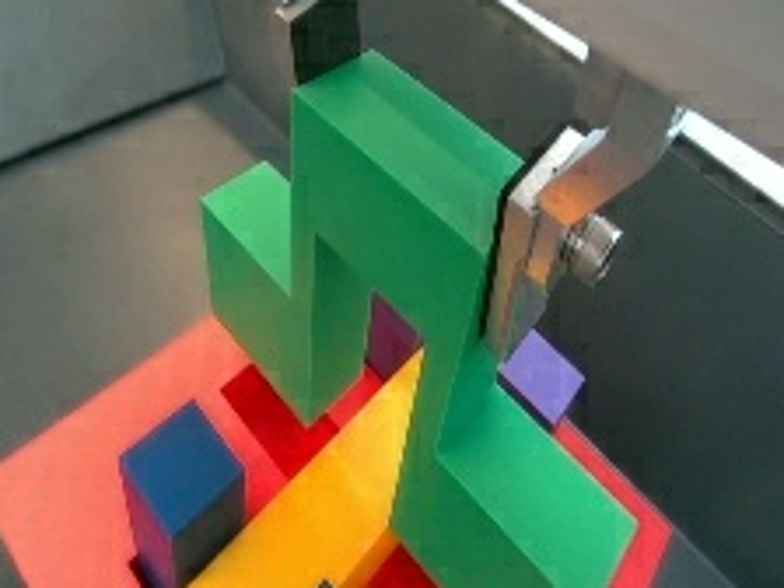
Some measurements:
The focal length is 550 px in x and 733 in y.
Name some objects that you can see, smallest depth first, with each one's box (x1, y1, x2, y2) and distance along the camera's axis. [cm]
- purple block: [497, 329, 584, 427]; 24.0 cm
- purple block: [368, 294, 420, 378]; 27.7 cm

